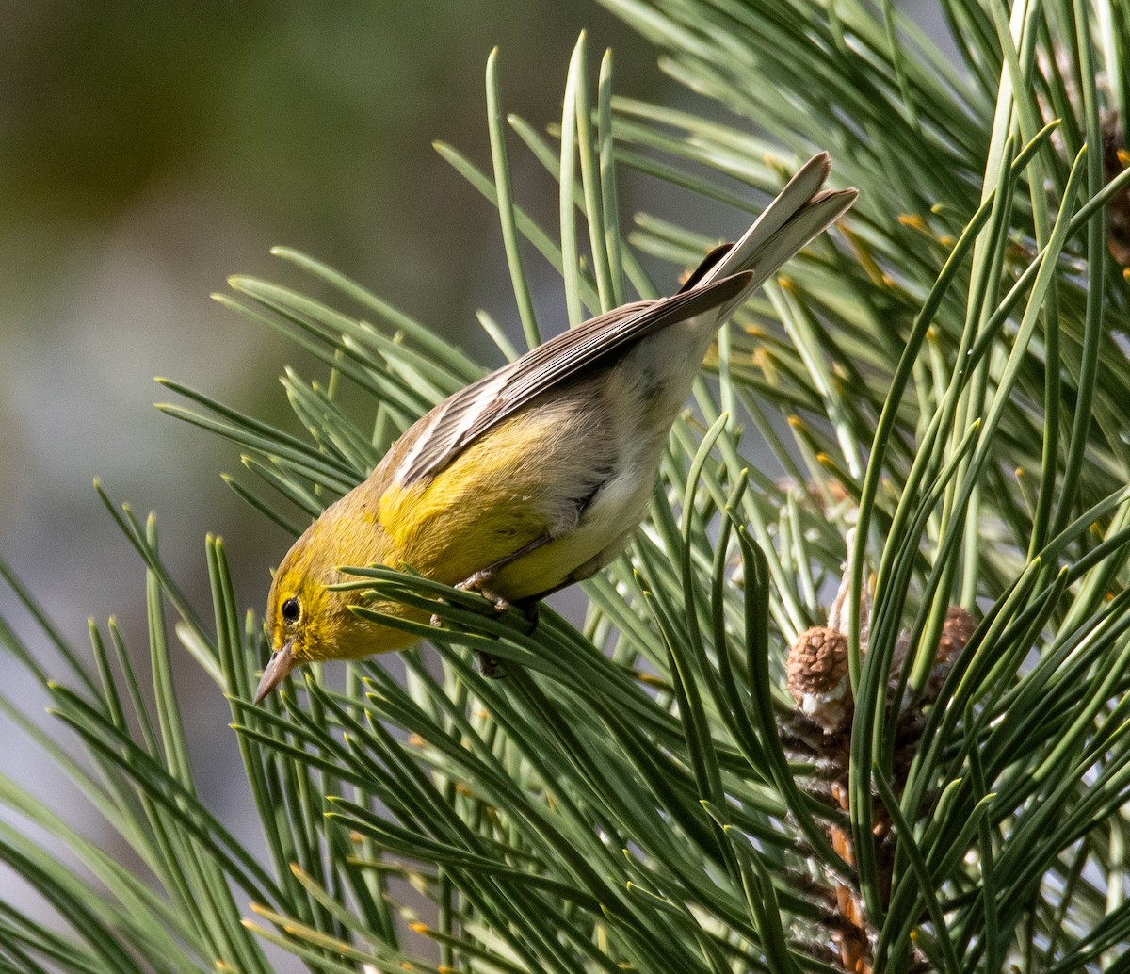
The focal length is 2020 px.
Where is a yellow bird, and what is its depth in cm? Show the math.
Position in the image: (531, 456)
Edges: (255, 695), (852, 193)
Apparent size = √((852 − 255)² + (695 − 193)²) = 780 px
Physical size ≈ 14.5 cm
Depth = focal length × physical size / apparent size = 2020 × 14.5 / 780 = 37.6 cm
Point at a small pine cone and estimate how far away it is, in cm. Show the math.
Position in the image: (821, 678)
Edges: (813, 626), (831, 734)
Apparent size = √((831 − 813)² + (734 − 626)²) = 109 px
Physical size ≈ 1.6 cm
Depth = focal length × physical size / apparent size = 2020 × 1.6 / 109 = 29.7 cm
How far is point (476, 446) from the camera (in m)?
0.388
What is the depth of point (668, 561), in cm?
33.0
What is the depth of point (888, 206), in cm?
34.1
